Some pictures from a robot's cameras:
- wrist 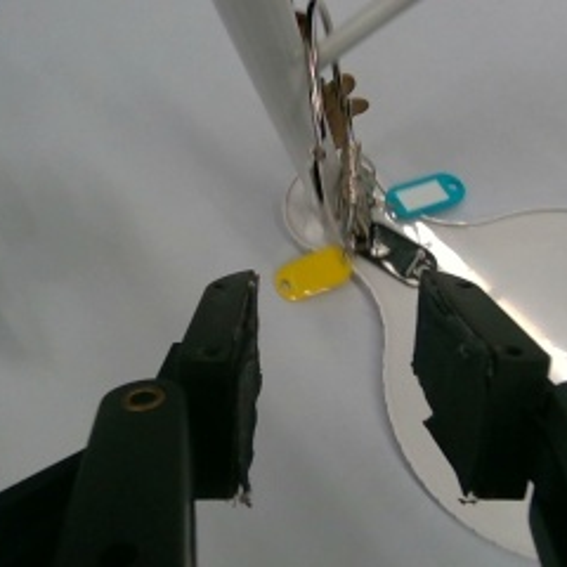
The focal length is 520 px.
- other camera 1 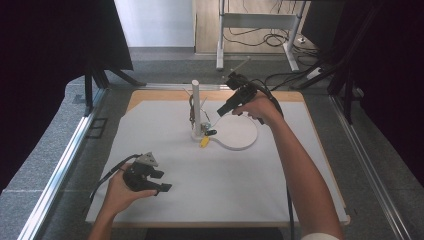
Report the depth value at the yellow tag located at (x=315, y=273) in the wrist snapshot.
287 millimetres.

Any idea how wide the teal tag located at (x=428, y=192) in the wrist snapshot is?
Around 22 millimetres across.

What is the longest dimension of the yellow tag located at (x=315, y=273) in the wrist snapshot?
Around 44 millimetres, longest side.

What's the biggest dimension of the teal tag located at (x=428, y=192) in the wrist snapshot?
43 millimetres, roughly.

